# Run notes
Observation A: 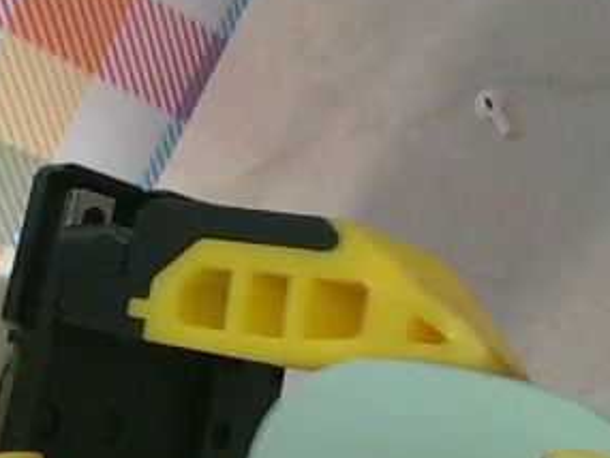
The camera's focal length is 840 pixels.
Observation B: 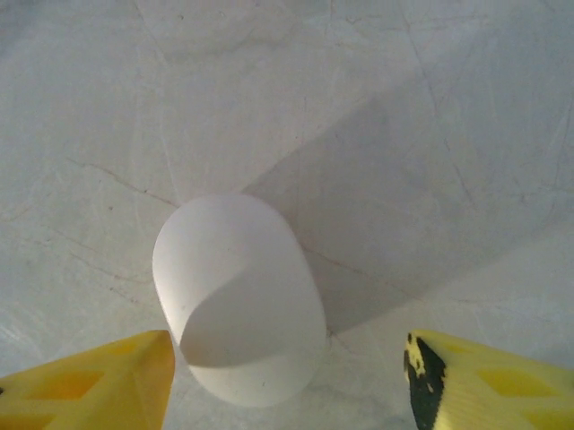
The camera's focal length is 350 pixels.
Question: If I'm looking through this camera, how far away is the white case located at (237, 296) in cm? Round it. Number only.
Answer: 9

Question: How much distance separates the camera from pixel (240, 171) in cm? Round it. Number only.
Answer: 12

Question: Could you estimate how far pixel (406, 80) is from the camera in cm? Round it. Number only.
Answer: 11

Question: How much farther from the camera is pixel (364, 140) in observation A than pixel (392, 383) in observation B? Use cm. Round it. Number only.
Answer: 43

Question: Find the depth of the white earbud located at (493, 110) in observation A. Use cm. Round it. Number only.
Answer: 45

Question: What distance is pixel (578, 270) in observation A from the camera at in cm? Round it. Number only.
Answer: 39

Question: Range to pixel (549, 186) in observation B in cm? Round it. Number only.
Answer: 11

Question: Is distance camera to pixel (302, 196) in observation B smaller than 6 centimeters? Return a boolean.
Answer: False

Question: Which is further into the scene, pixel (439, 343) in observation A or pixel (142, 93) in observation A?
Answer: pixel (142, 93) in observation A

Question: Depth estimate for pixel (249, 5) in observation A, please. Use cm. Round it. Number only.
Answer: 73

